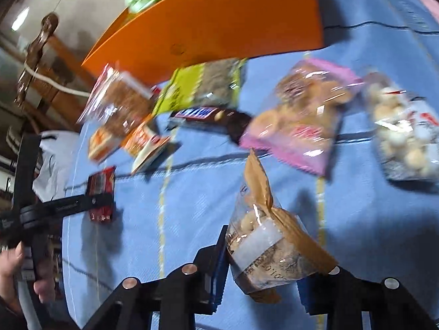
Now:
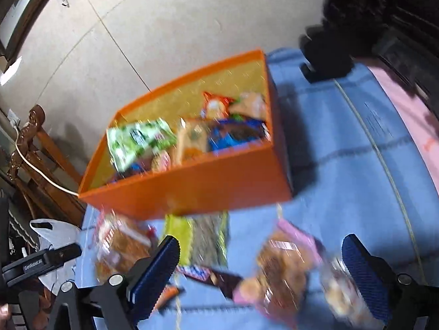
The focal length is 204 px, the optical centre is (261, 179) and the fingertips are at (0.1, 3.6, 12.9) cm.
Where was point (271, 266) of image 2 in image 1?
[296, 91]
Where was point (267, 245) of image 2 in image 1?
[292, 74]
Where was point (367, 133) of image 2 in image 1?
[402, 19]
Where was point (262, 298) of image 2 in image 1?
[281, 130]
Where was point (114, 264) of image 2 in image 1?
[105, 120]
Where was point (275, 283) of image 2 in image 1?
[300, 109]
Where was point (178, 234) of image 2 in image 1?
[183, 80]
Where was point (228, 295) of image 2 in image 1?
[235, 139]
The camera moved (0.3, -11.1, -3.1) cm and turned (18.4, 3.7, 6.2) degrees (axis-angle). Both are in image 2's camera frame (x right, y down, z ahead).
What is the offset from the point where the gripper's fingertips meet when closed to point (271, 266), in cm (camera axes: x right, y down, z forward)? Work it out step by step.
Same point in image 1: (296, 91)
Lens distortion: too large to triangulate
Depth by eye ≈ 19.9 cm
Right of the camera ≈ 1.1 cm
Down from the camera ≈ 9.0 cm
From the fingertips = (right, down, depth) − fingertips = (1.1, 9.0, 19.9) − (0.1, 3.6, 12.9) = (1.0, 5.4, 7.0) cm
If I closed now, would that point be between the fingertips? no
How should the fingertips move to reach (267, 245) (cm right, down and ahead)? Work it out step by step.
Same point in image 1: (292, 74)
Lens distortion: too large to triangulate
Depth by eye ≈ 21.7 cm
Right of the camera ≈ 0.6 cm
Down from the camera ≈ 7.3 cm
From the fingertips = (right, down, depth) − fingertips = (0.6, 7.3, 21.7) − (0.1, 3.6, 12.9) = (0.5, 3.7, 8.8) cm
If I closed now, would that point be between the fingertips? no
